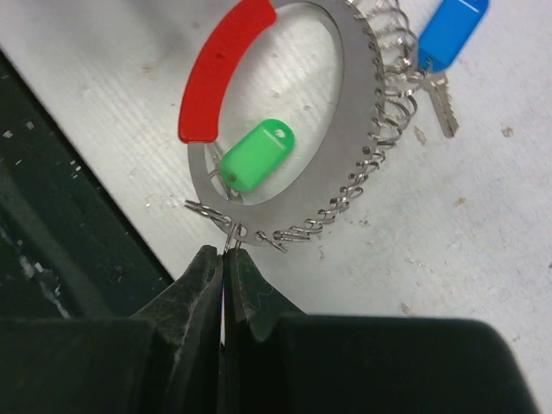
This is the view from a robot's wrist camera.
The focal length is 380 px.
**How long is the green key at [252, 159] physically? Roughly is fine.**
44 millimetres

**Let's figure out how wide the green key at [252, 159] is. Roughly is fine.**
22 millimetres

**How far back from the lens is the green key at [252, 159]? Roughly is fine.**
190 millimetres

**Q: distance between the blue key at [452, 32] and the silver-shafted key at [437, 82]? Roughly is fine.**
24 millimetres

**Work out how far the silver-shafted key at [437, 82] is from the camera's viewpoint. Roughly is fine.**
193 millimetres

